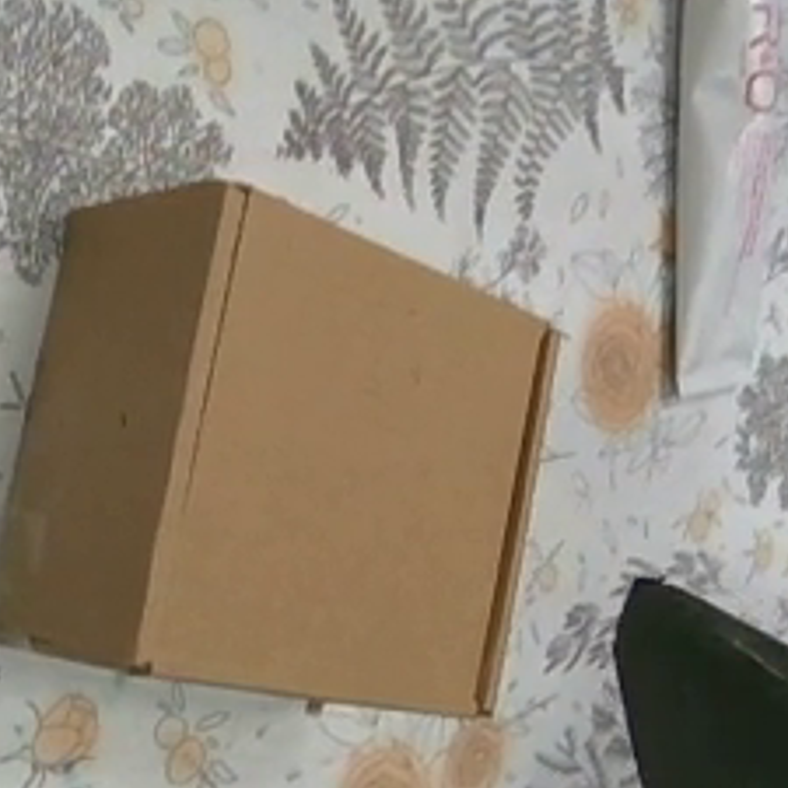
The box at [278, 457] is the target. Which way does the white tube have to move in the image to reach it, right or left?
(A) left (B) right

A

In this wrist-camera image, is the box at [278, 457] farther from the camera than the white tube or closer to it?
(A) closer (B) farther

A

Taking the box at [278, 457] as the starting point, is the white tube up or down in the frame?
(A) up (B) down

A

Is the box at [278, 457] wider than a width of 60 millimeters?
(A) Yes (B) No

A

